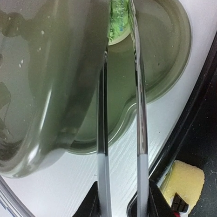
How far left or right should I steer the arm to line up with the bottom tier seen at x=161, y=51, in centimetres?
right 4 cm

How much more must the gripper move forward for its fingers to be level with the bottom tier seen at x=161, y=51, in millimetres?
111 mm

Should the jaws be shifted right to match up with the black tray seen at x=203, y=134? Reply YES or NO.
YES

